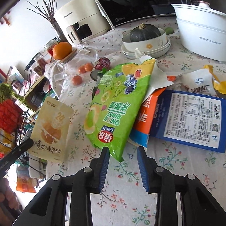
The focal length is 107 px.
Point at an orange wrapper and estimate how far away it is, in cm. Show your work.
Location: (143, 119)
Opposite edges: (137, 143), (155, 91)
Size in the image = √((155 − 137)² + (143 − 91)²) = 55 px
Real size ≈ 8.1 cm
Depth = focal length × real size / size in the image = 107 × 8.1 / 55 = 15.8 cm
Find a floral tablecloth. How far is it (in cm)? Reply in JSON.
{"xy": [184, 167], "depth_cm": 13.9}
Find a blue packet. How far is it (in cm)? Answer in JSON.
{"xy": [192, 121], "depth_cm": 13.8}
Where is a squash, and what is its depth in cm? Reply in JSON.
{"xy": [145, 33], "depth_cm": 22.0}
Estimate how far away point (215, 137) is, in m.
0.114
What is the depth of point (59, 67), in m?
0.487
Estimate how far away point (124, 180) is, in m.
0.163
